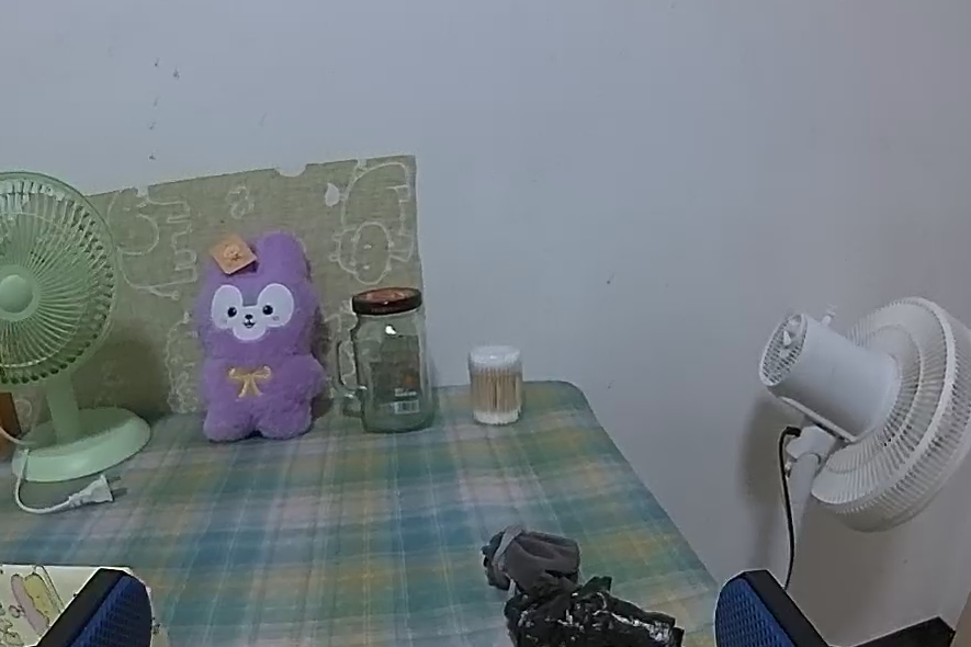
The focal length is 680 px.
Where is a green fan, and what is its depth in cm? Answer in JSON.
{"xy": [21, 331], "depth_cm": 55.2}
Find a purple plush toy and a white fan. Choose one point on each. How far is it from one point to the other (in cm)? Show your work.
Purple plush toy: at (261, 340), depth ≈ 68.7 cm
White fan: at (881, 412), depth ≈ 64.7 cm
Gap in the image plane ≈ 69.1 cm
Depth gap = 68.7 − 64.7 = 4.0 cm
Total distance = √(gap in the image plane² + depth gap²) = √(69.1² + 4.0²) = 69.2 cm
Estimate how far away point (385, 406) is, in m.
0.70
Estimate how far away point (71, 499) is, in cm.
57.1
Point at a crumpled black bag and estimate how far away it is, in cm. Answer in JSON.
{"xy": [600, 630], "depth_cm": 34.5}
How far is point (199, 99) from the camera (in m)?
0.69
